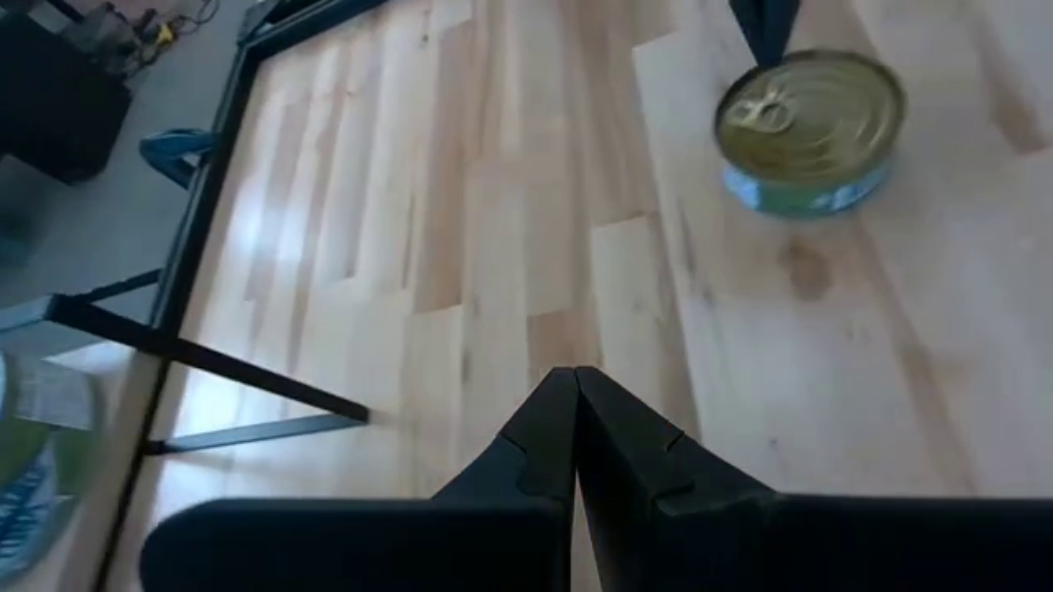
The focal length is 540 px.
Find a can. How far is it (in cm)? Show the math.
Position in the image: (810, 112)
Edge pixels: (810, 50), (810, 216)
Size in the image = 216 - 50 = 166 px
True size ≈ 8.2 cm
Depth = focal length × true size / size in the image = 540 × 8.2 / 166 = 26.7 cm
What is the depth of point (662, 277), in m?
0.294
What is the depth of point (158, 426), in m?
0.409
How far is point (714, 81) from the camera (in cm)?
33.6
